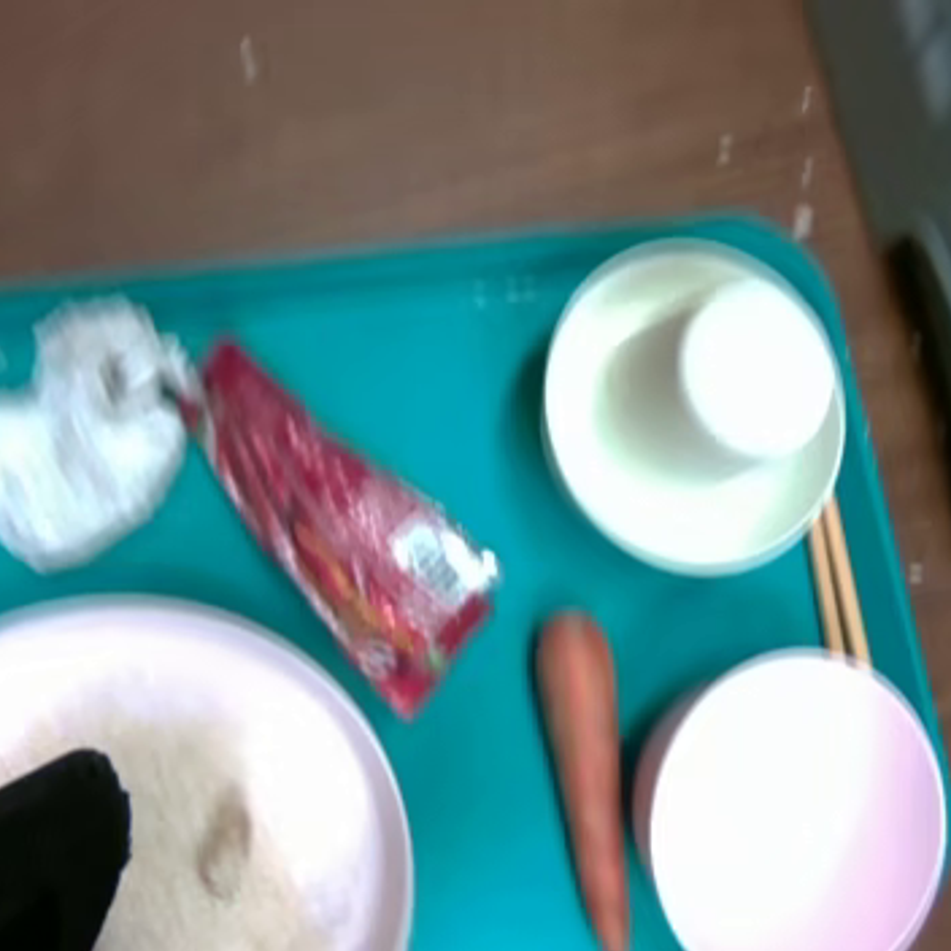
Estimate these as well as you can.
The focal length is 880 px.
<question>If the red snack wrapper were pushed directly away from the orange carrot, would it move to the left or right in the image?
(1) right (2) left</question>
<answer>(2)</answer>
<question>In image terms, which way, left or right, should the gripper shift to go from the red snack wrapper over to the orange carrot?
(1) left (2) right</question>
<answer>(2)</answer>
